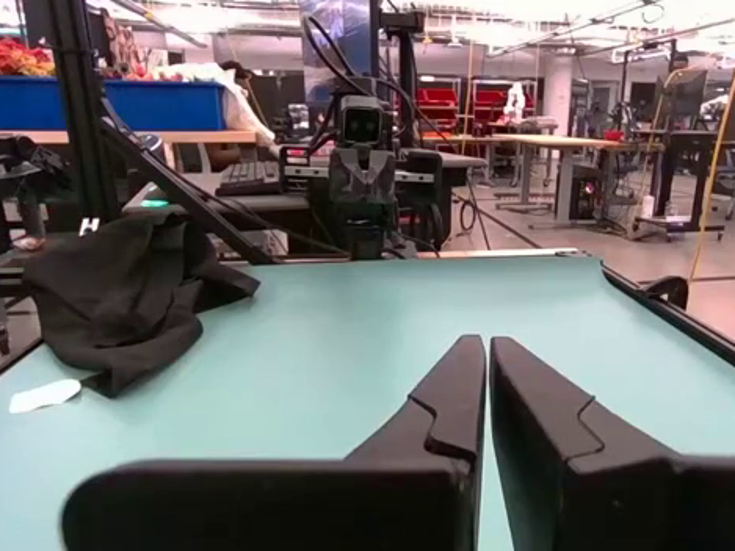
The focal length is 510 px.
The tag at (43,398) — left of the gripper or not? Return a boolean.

true

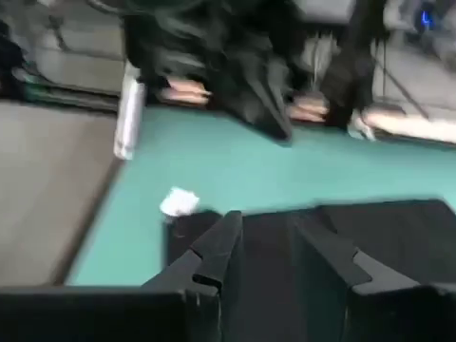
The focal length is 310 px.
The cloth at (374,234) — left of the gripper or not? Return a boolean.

false

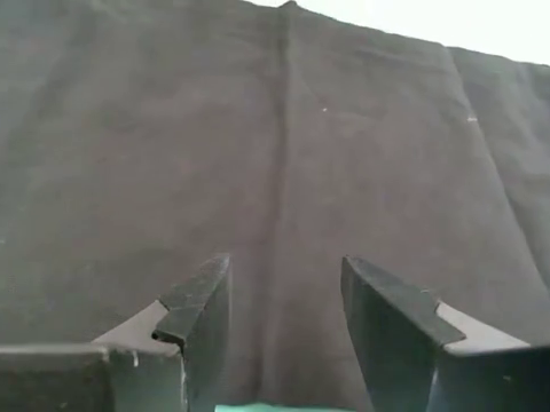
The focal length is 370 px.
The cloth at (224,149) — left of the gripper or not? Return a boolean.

true

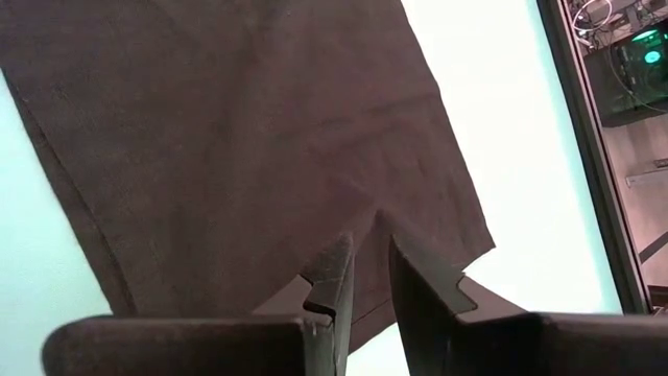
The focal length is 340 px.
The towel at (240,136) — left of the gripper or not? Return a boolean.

true

